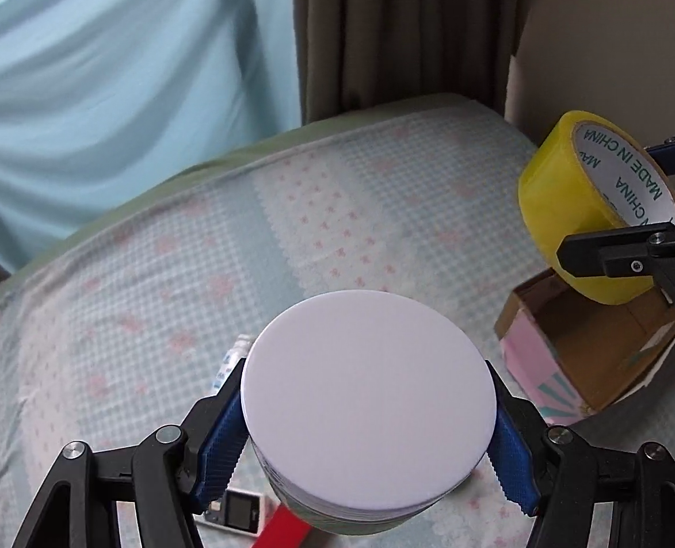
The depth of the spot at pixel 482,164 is 62.3 cm.
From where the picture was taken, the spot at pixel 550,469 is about 6.1 cm away.
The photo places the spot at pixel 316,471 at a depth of 6.9 cm.
